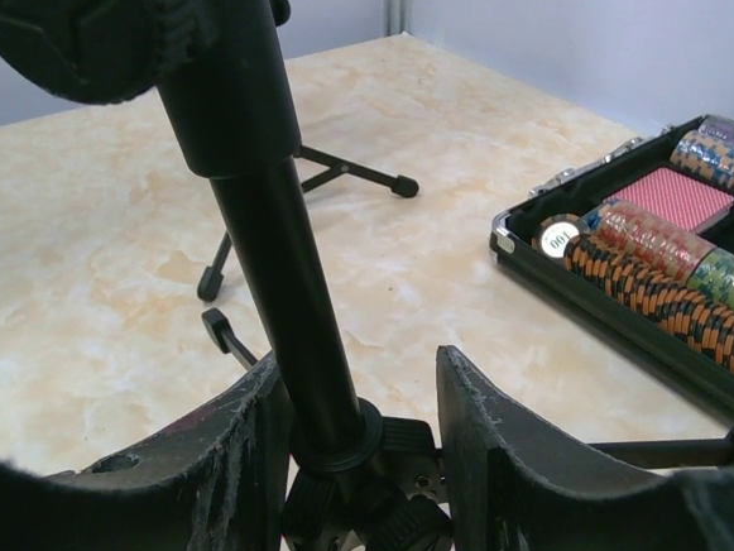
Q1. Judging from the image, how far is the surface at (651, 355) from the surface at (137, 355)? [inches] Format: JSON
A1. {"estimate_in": 11.8}

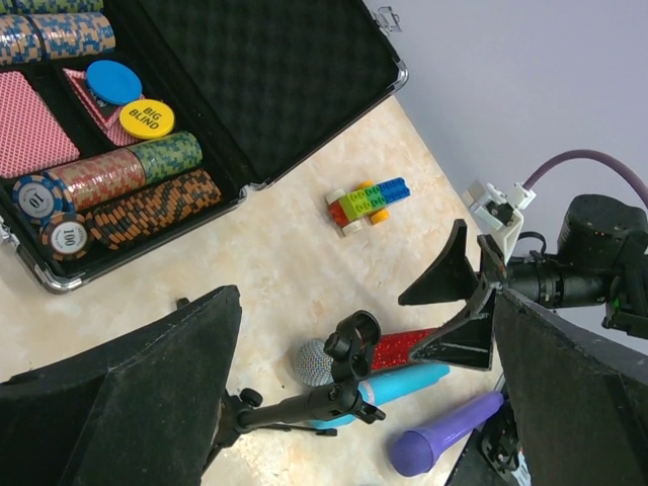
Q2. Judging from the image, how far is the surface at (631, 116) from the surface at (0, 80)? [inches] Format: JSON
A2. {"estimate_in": 32.0}

